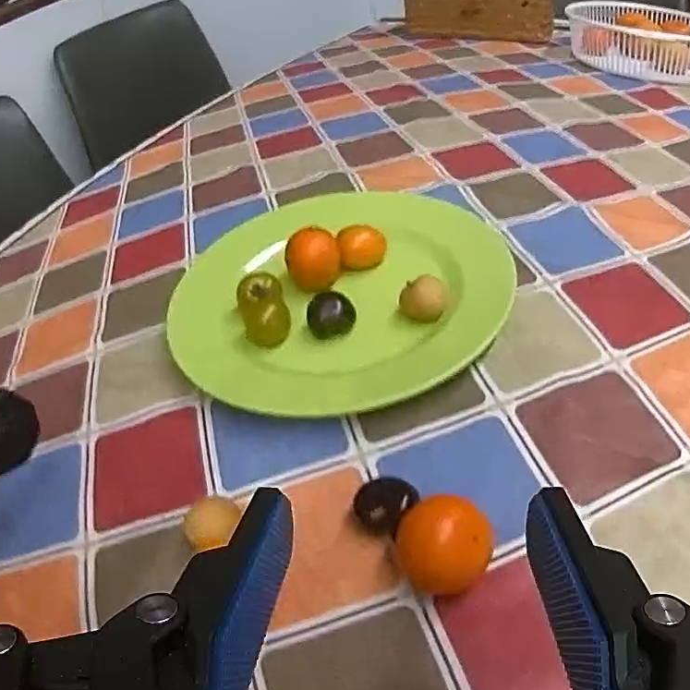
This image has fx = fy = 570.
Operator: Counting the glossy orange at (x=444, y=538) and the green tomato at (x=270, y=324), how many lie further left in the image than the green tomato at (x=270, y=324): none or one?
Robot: None
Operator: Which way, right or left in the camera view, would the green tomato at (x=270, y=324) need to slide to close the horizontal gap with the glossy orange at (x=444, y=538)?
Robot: Right
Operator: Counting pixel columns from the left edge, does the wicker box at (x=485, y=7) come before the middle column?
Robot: No
